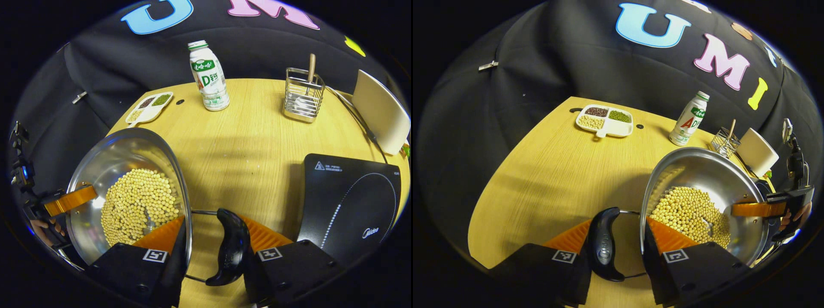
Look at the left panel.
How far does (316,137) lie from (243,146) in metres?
0.160

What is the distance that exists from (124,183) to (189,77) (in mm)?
586

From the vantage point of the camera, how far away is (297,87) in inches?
8.92

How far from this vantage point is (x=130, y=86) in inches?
21.94

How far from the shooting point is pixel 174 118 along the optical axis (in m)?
0.380

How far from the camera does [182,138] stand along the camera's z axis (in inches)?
12.44

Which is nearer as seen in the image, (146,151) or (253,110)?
(146,151)

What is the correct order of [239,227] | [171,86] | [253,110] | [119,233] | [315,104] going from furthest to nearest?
[171,86] > [253,110] > [315,104] > [119,233] > [239,227]

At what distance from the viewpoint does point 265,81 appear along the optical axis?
384mm

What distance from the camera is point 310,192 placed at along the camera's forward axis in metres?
0.121

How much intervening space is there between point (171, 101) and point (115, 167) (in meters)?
0.341

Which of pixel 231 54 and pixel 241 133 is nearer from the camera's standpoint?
pixel 241 133

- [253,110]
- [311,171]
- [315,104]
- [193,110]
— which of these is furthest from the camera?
[193,110]

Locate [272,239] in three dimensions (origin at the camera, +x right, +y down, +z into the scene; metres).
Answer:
(0.049, 0.071, 0.073)

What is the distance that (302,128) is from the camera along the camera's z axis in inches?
9.30

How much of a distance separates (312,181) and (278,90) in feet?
1.148

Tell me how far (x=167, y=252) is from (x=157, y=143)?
0.131 meters

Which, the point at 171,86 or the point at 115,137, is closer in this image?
the point at 115,137

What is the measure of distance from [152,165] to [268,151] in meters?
0.200

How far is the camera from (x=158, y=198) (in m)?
0.182

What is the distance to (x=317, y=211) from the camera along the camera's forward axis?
0.104 m

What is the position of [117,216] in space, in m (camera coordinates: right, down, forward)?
(-0.155, 0.120, 0.181)

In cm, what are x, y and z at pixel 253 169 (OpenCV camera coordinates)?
(8.0, 2.9, 21.9)
